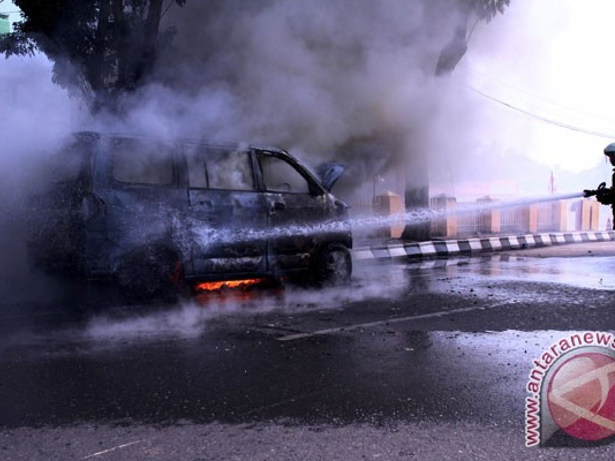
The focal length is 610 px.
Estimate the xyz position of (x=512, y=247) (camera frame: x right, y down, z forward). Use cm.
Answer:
(464, 39, 1379)

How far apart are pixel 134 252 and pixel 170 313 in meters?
0.66

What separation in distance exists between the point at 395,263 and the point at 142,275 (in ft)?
20.6

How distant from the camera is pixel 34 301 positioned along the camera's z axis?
20.0ft

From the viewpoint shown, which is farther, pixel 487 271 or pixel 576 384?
pixel 487 271

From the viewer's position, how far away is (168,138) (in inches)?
231

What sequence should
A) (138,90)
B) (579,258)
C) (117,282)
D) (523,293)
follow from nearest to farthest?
1. (117,282)
2. (523,293)
3. (138,90)
4. (579,258)

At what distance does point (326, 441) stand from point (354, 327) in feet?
7.63

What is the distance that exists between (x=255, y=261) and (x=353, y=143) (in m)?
4.20

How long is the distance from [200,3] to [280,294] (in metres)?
4.96

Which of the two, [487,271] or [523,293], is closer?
[523,293]

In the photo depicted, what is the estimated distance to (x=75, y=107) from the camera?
27.6 feet

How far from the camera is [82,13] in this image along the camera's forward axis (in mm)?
9375

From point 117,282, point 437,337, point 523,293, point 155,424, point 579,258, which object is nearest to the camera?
point 155,424

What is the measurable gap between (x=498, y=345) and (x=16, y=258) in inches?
181

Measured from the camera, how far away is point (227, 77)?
8432 millimetres

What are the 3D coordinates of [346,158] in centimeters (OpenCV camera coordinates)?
(64, -119, 1003)

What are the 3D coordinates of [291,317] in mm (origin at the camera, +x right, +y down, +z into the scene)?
(-144, 774, 5443)

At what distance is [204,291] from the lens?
19.9 ft

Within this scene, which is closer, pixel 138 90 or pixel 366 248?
pixel 138 90

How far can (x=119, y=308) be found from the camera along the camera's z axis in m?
5.90

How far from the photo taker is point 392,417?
292 centimetres

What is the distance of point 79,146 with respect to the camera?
17.6ft
